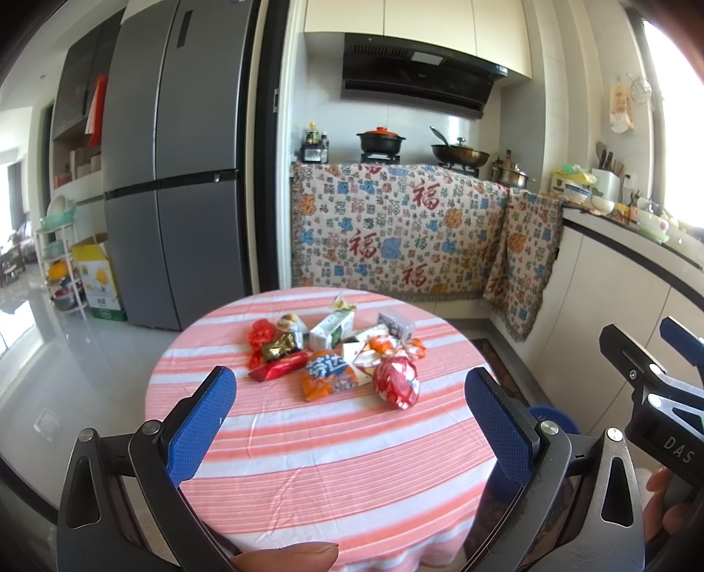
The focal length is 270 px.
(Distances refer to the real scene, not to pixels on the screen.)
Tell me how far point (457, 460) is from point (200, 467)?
1.184 ft

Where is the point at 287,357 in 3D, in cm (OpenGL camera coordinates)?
(-10.8, -12.4, -46.3)

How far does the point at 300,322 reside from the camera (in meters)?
0.562

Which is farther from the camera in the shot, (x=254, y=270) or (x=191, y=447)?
(x=254, y=270)

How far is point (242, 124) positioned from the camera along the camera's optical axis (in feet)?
2.860

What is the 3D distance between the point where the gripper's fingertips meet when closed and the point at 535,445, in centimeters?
9.4

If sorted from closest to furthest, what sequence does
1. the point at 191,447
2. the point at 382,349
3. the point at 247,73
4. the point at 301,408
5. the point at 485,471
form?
the point at 191,447 < the point at 485,471 < the point at 301,408 < the point at 382,349 < the point at 247,73

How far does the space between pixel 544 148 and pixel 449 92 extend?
24.60 inches

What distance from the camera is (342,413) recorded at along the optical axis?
392 mm

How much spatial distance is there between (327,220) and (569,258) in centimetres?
98.0

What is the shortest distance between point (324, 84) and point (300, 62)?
42.0 cm

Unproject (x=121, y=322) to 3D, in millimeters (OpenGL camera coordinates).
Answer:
(-1489, -224, -1299)

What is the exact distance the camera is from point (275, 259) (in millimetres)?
1102

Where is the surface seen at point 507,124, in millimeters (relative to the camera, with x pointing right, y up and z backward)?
(1037, 1070, -1298)

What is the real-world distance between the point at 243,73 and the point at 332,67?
0.717 meters

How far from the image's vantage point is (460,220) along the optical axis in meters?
1.088

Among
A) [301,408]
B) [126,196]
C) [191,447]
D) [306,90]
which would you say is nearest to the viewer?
[191,447]

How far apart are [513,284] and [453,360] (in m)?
0.765

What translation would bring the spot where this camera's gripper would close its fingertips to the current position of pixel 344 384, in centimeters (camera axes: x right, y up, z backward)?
(-0.5, -11.5, -27.1)

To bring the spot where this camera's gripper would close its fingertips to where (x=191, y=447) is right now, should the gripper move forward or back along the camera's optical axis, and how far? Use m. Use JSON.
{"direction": "back", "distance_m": 0.065}

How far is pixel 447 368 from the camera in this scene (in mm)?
497

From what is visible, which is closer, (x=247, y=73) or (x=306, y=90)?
(x=247, y=73)

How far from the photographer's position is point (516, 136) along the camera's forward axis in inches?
48.67

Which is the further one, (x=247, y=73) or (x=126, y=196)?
(x=126, y=196)

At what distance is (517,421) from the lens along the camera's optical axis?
2.60 inches

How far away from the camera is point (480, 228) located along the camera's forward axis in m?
1.107

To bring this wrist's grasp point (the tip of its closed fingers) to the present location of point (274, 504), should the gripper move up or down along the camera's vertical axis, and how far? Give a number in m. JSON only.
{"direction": "down", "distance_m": 0.230}
